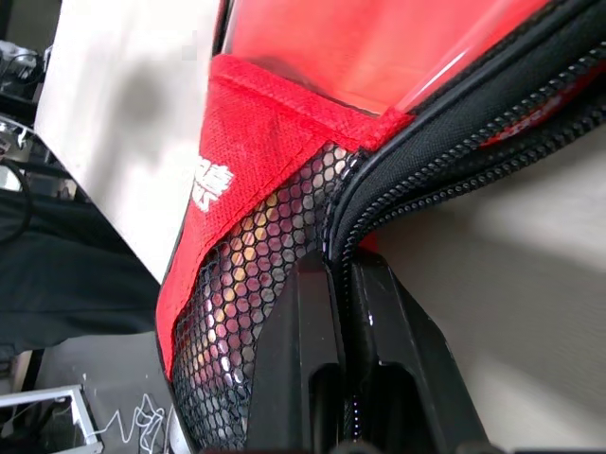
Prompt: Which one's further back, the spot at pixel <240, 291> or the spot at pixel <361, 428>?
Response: The spot at pixel <240, 291>

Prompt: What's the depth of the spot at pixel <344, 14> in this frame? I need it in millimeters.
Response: 110 mm

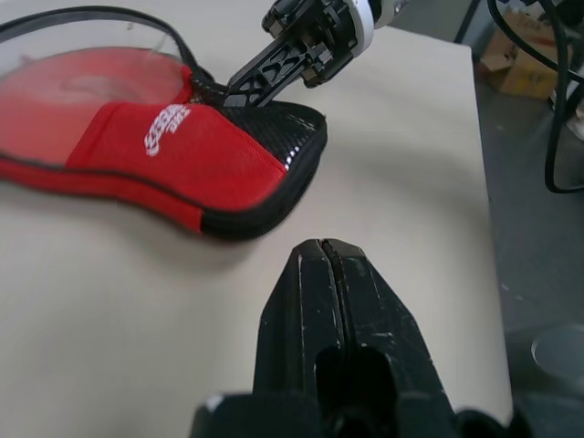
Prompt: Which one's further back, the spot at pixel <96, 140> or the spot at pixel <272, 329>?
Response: The spot at pixel <96, 140>

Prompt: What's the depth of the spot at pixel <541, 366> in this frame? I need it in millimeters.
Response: 333 mm

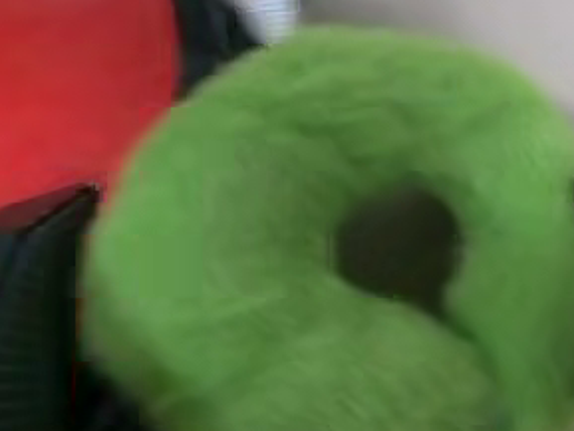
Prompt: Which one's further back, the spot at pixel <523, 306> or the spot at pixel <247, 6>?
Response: The spot at pixel <247, 6>

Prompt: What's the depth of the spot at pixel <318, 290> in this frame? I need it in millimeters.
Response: 86 mm

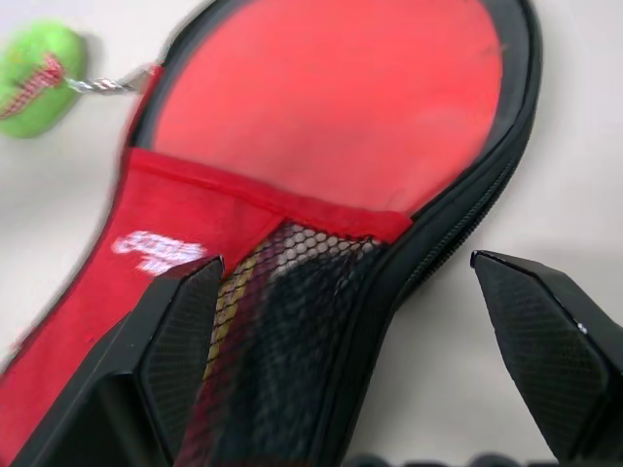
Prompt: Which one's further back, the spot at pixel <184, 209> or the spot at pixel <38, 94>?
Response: The spot at pixel <38, 94>

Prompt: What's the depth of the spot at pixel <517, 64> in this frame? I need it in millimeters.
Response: 140 mm

